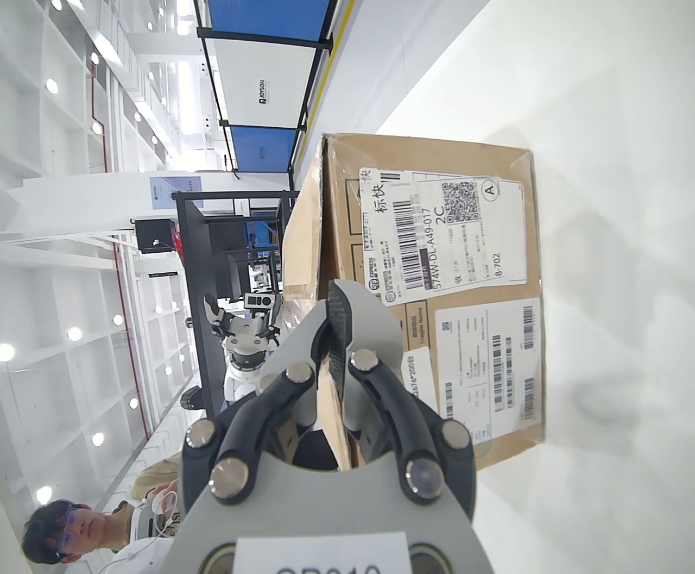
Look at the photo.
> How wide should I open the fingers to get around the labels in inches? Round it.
3 inches
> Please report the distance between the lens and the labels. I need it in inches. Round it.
7 inches
